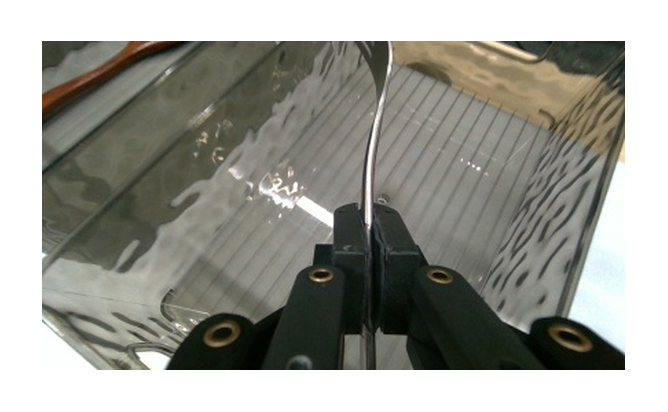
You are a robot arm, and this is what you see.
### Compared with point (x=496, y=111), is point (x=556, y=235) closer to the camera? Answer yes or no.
Yes

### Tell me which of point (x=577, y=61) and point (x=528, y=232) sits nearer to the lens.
Point (x=528, y=232)

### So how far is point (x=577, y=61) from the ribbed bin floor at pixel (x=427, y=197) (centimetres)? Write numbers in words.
Twelve centimetres

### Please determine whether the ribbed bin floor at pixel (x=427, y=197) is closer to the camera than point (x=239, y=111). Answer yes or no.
No

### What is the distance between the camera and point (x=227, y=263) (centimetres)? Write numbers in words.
Eighteen centimetres

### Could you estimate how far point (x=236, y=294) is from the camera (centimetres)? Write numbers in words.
Seventeen centimetres

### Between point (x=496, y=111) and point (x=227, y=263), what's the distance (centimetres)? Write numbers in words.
Twenty-one centimetres

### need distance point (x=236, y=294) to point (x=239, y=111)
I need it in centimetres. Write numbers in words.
Ten centimetres

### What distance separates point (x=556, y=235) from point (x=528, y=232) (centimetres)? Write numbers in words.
Three centimetres

